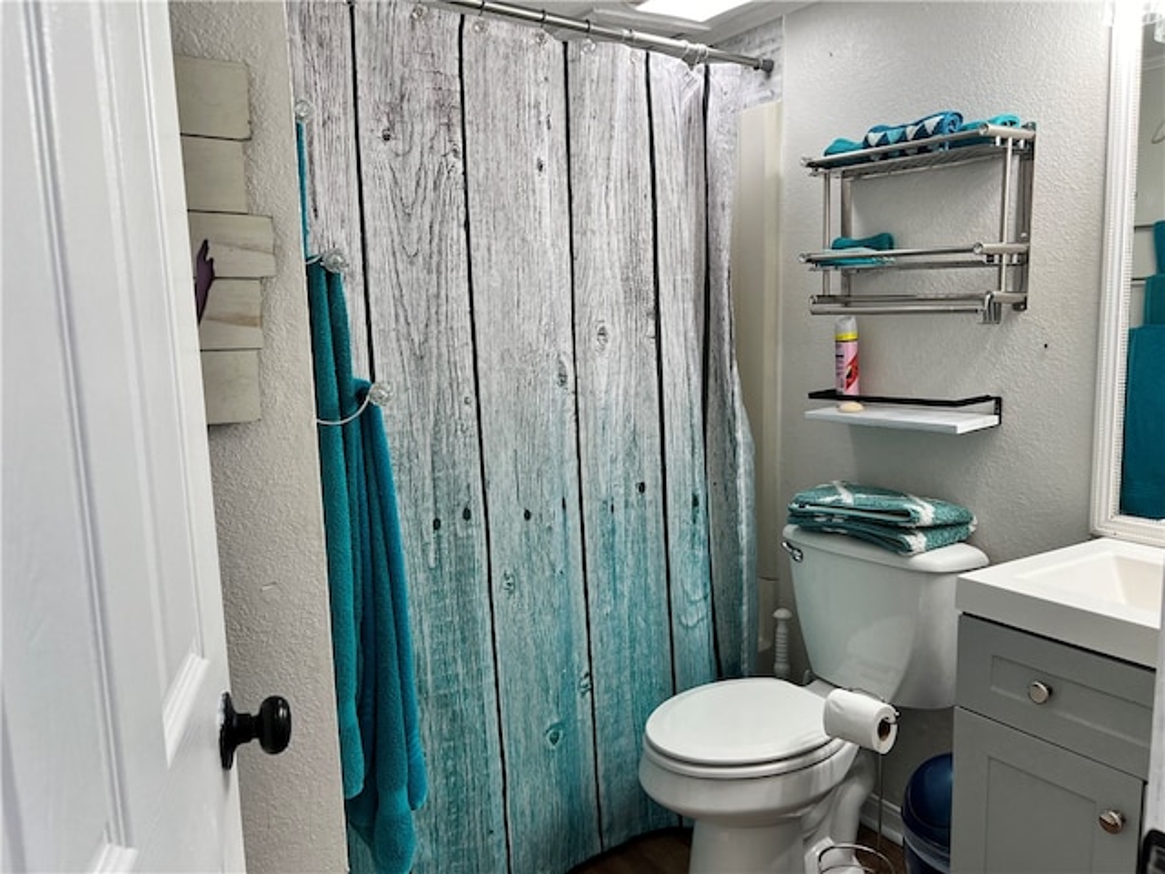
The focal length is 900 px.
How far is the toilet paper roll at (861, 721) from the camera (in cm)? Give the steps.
Endpoints: (823, 705), (897, 732)
Physical size ≈ 15.0 cm
Size in the image = √((897 − 823)² + (732 − 705)²) = 79 px
Depth = focal length × physical size / size in the image = 900 × 15.0 / 79 = 170.9 cm
